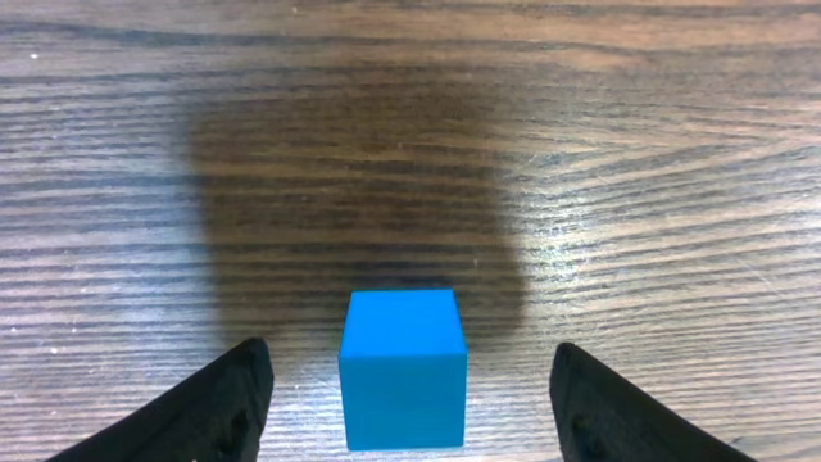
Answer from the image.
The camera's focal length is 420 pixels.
Guess how far the blue cube at x=403, y=367 is from the lens.
roughly 0.084 m

Give me the side offset to the blue cube at x=403, y=367, measured from the fingertips.
0.001 m to the left

